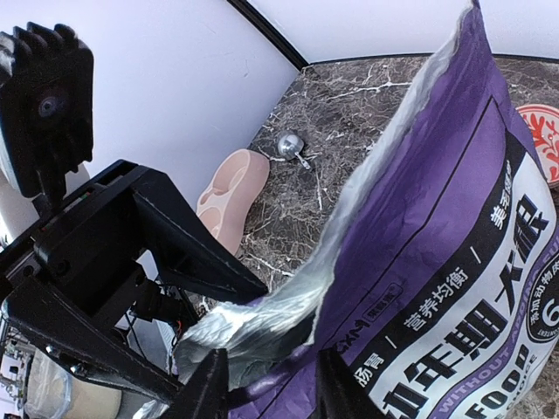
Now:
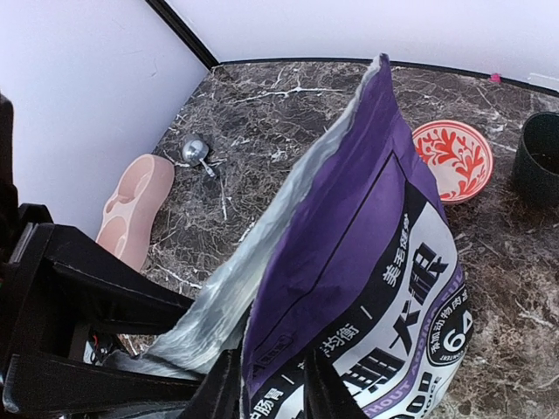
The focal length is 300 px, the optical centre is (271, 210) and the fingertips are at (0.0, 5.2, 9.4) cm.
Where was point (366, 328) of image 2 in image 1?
[474, 274]
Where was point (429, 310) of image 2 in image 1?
[531, 270]
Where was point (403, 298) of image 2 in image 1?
[508, 246]
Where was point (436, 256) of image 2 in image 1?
[537, 210]
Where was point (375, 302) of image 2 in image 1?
[483, 244]
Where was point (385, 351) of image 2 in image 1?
[491, 305]
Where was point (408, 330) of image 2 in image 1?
[512, 285]
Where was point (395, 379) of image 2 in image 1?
[496, 343]
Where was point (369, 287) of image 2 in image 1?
[478, 225]
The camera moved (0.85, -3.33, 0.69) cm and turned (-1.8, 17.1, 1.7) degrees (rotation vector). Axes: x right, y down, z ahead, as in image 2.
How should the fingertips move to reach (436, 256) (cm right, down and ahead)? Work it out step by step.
Match in image 1: (537, 210)
Lens distortion: too large to triangulate
Depth by eye ≈ 13.8 cm
Right of the camera ≈ 8.5 cm
Down from the camera ≈ 2.4 cm
From the fingertips = (right, down, depth) - fingertips = (8.5, 2.4, 13.8) - (0.0, 5.2, 9.4) = (8.5, -2.8, 4.4) cm
Would the fingertips close on that exact spot? no
